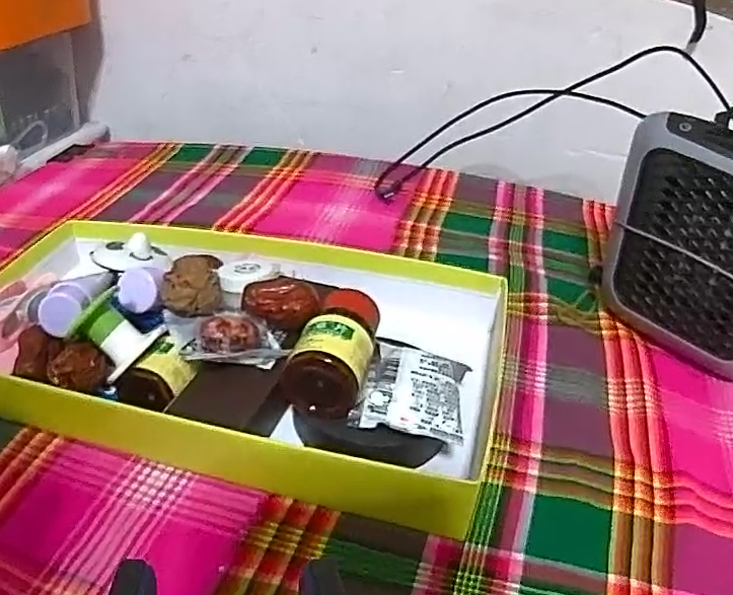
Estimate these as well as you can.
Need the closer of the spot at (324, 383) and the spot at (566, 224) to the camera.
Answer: the spot at (324, 383)
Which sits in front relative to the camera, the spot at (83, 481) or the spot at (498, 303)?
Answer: the spot at (83, 481)
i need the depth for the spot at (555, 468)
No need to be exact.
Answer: 266 mm
